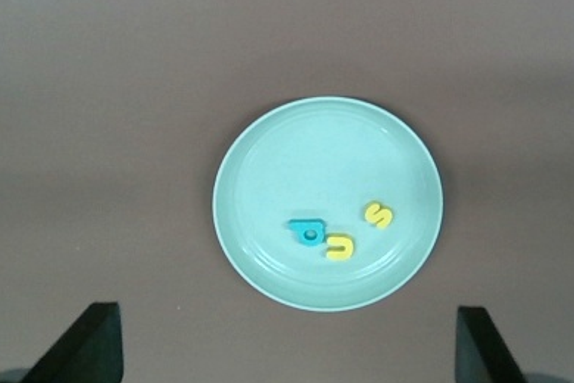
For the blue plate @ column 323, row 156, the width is 19.6cm.
